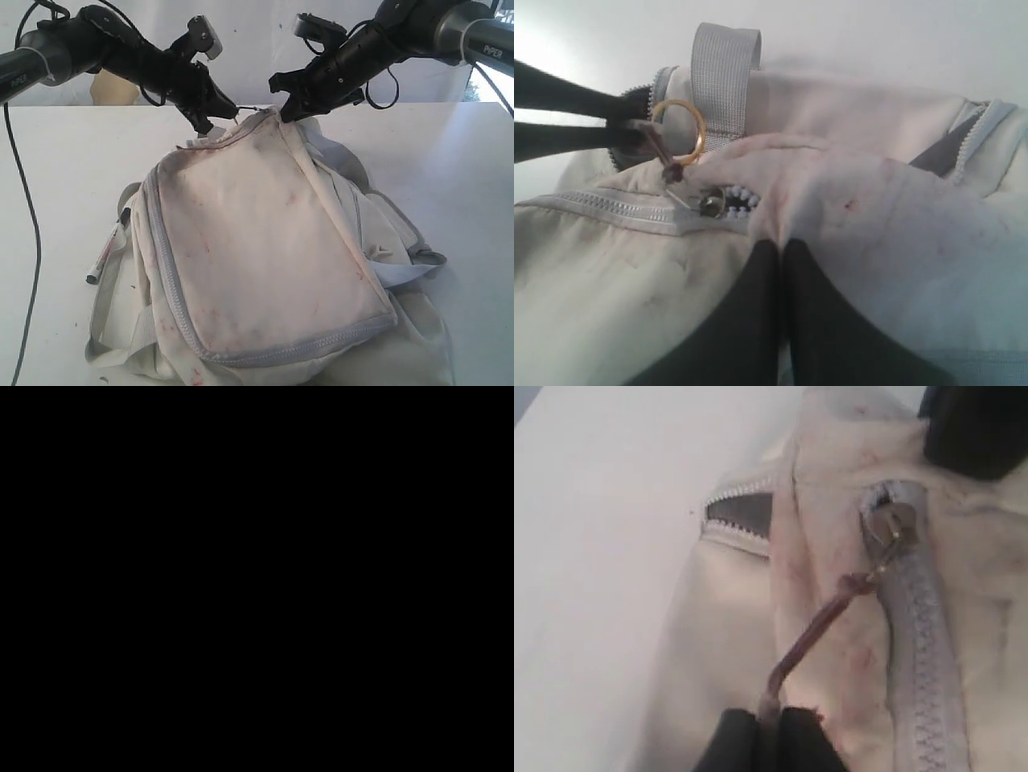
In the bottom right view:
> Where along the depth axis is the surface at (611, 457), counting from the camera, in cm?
37.8 centimetres, roughly.
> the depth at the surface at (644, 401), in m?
Somewhere near 0.399 metres.
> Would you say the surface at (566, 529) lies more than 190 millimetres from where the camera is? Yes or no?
Yes.
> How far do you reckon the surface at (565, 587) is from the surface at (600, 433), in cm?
Just about 11.3 centimetres.
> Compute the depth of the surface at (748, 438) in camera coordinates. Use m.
Its depth is about 0.369 metres.
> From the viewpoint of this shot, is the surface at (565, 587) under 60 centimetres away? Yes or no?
Yes.
